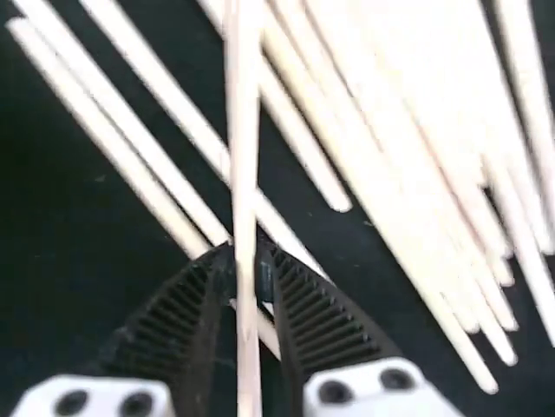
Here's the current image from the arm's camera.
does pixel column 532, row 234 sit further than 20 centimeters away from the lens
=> No.
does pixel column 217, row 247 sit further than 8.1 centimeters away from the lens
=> Yes.
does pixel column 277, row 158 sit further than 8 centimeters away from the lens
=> Yes.
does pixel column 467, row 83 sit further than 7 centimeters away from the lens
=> Yes.
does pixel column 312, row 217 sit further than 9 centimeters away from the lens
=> Yes.
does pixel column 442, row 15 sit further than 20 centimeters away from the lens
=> No.
